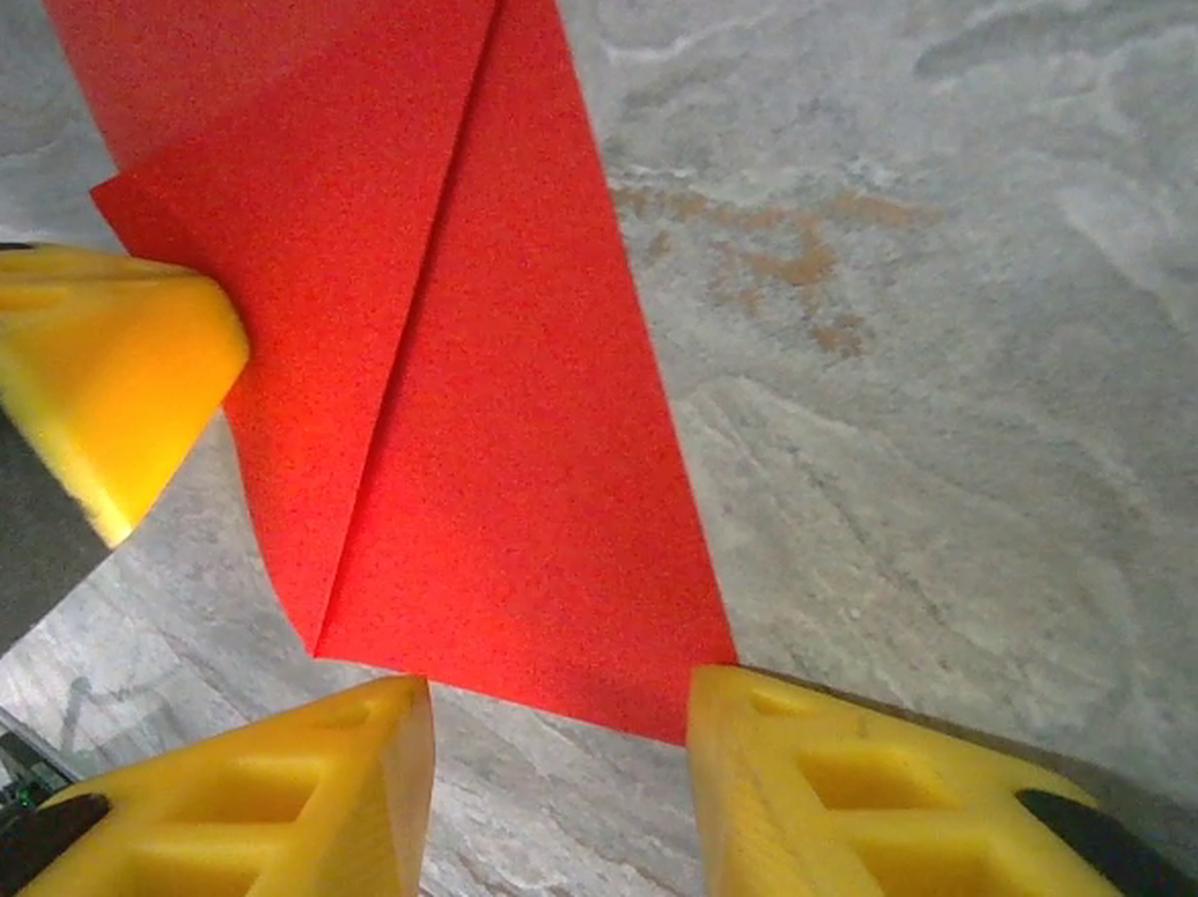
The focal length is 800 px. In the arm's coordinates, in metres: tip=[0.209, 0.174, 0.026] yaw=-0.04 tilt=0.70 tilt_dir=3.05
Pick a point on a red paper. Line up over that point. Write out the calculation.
Red paper: at (471, 497)
Where the gripper would land: (626, 651)
Error right in the picture ≈ -0.026 m
Error up in the picture ≈ 0.015 m
Picture right, in the arm's axes = (cos(yaw), sin(yaw)) = (cos(-0.04), sin(-0.04)) = (0.999, -0.040)
Picture up, in the arm's axes = (-sin(yaw), cos(yaw)) = (0.040, 0.999)
Move = error right · picture right + error up · picture up = -0.026 · (0.999, -0.040) + 0.015 · (0.040, 0.999) = (-0.025, 0.016) m
New position = tip + move = (0.209, 0.174) + (-0.025, 0.016) = (0.184, 0.190) m
Length of the move = √((-0.025)² + 0.016²) = 0.030 m
Lined up before the move (within 0.02 m)? 0.030 ≥ 0.02, so no
